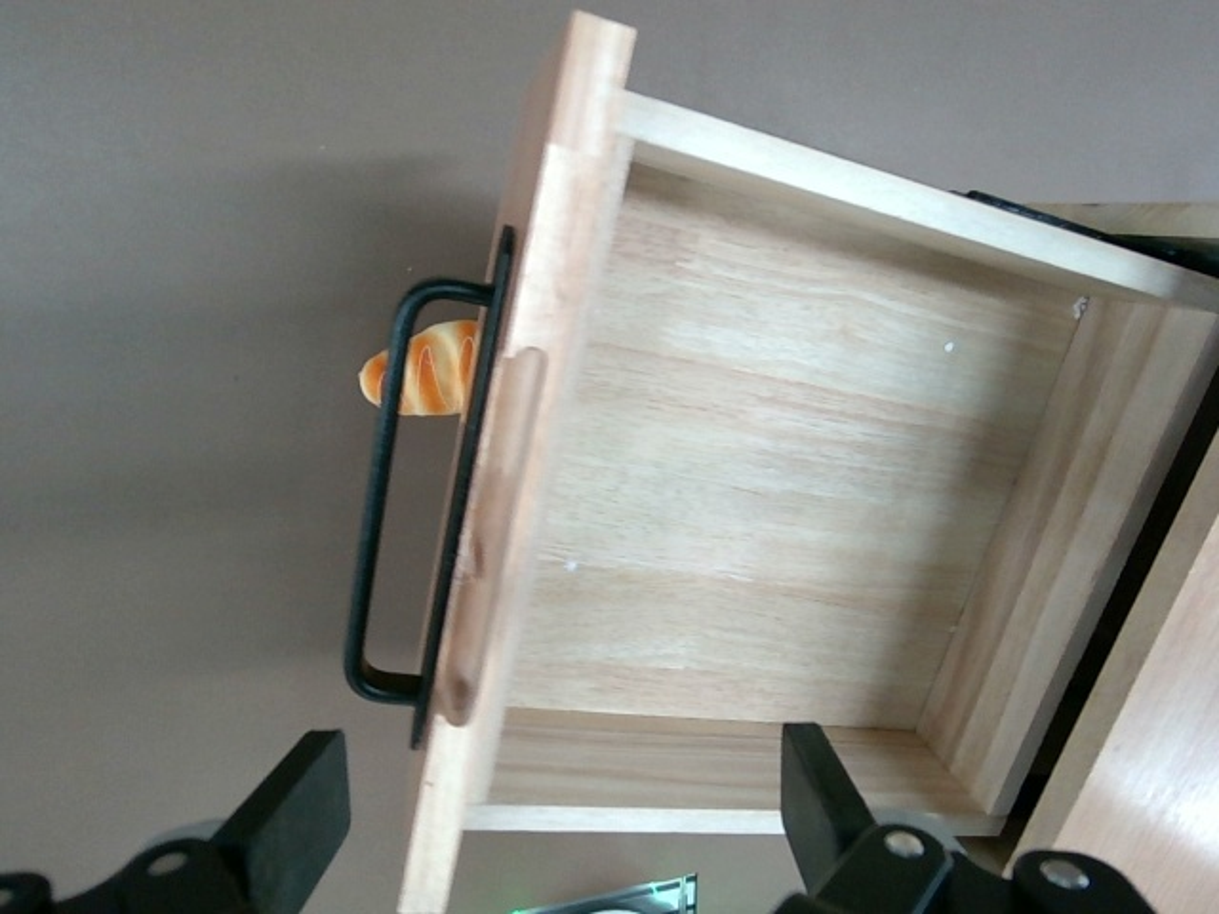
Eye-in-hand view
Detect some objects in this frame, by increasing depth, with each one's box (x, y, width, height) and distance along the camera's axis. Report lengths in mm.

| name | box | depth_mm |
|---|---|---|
| wooden drawer | [400, 13, 819, 899] | 353 |
| bread roll | [358, 320, 120, 95] | 480 |

